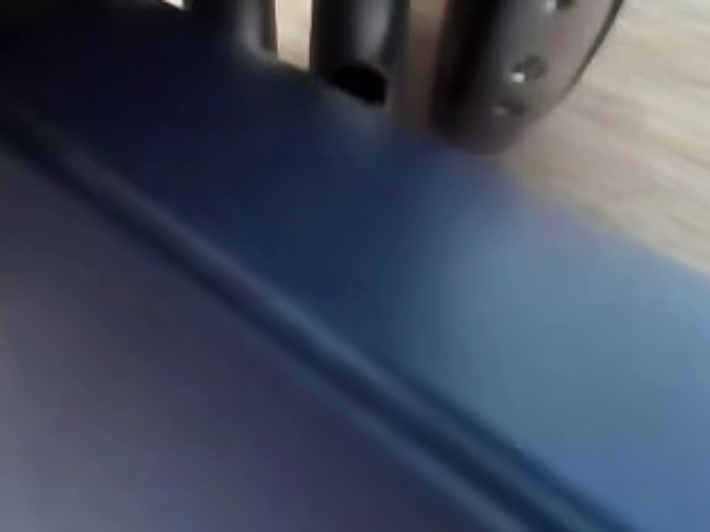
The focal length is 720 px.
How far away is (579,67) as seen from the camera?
109 mm

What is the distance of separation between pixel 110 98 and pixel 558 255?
0.153 ft

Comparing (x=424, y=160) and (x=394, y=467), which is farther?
(x=424, y=160)

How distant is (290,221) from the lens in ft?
0.220

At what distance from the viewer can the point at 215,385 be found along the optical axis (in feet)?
0.204

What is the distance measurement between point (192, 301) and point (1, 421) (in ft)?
0.108

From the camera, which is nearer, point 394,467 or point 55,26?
point 394,467

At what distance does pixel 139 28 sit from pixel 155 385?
0.044 metres

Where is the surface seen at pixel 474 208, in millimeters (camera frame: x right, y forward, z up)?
(11, 73, 5)

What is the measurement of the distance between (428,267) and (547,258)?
0.037 ft

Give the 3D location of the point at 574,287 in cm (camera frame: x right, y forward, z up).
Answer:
(1.8, 6.9, -0.2)

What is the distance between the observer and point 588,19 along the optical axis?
0.100 meters

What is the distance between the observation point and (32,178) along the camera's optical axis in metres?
0.067

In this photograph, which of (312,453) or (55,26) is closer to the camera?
(312,453)

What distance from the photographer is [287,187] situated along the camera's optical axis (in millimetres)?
70

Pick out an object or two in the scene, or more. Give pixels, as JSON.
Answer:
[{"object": "blue folder", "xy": [296, 512]}]

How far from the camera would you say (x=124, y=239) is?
0.208 feet

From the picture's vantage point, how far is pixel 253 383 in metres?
0.060
